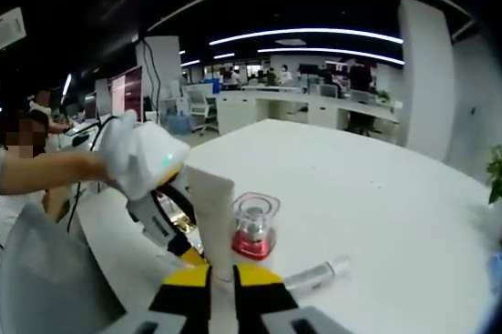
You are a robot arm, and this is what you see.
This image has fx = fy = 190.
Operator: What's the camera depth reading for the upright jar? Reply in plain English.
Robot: Close to 160 mm.
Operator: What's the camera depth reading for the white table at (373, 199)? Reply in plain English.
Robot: Close to 381 mm.
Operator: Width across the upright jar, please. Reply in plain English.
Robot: Maybe 34 mm.
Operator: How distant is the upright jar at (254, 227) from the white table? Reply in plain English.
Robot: 417 mm or so.
